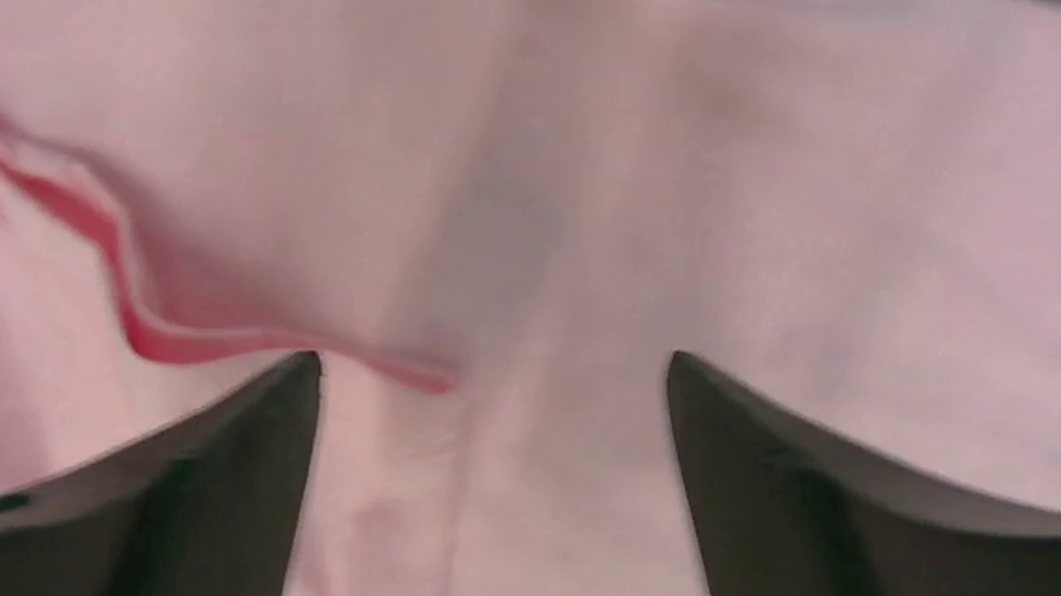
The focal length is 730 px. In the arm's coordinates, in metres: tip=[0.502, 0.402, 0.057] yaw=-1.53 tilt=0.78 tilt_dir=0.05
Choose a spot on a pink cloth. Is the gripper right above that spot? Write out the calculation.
Pink cloth: pixel (406, 103)
Going straight down, the gripper lands at: (492, 336)
Error right in the picture ≈ -0.021 m
Error up in the picture ≈ 0.059 m
Picture right, in the arm's axes = (cos(yaw), sin(yaw)) = (cos(-1.53), sin(-1.53)) = (0.041, -0.999)
Picture up, in the arm's axes = (-sin(yaw), cos(yaw)) = (0.999, 0.041)
Move = error right * picture right + error up * picture up = -0.021 * (0.041, -0.999) + 0.059 * (0.999, 0.041) = (0.058, 0.023) m
New position = tip + move = (0.502, 0.402) + (0.058, 0.023) = (0.560, 0.425) m
Length of the move = sqrt(0.058^2 + 0.023^2) = 0.062 m
Lined up (within 0.02 m)? 0.062 >= 0.02, so no
